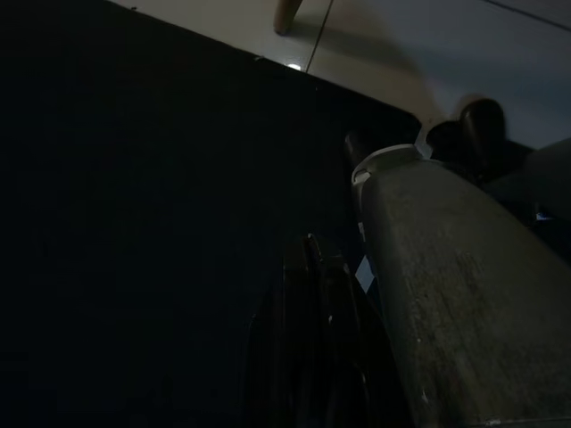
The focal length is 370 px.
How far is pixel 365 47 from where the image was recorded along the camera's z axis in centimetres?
59.6

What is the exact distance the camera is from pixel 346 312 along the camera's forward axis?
0.240ft

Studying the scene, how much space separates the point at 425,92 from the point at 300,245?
59.3cm

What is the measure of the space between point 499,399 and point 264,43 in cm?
61.6

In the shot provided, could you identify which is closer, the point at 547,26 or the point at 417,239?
the point at 417,239

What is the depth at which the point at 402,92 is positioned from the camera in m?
0.603

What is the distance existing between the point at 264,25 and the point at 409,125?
0.292m

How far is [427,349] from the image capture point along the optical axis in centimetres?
9.9

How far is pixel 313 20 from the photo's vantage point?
59.1 cm

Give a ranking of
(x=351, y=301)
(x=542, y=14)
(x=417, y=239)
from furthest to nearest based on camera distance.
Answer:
(x=542, y=14), (x=417, y=239), (x=351, y=301)

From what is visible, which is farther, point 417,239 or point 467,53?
point 467,53

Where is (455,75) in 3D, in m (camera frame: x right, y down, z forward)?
(0.276, -0.229, 0.597)

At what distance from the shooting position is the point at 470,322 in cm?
9.8

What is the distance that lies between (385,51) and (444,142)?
0.180m

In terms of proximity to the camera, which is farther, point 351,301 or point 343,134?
point 343,134

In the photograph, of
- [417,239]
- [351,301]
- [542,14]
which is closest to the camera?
[351,301]

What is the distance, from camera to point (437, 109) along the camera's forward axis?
60.5 centimetres

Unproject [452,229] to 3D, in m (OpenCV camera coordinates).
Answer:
(0.059, 0.006, 0.129)

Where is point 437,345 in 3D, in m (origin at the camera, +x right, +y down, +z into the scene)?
(0.041, 0.036, 0.098)

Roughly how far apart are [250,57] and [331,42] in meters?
0.136

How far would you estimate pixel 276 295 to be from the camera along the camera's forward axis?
80 mm

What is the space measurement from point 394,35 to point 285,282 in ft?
2.046

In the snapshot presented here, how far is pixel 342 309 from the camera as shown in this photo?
0.073 m
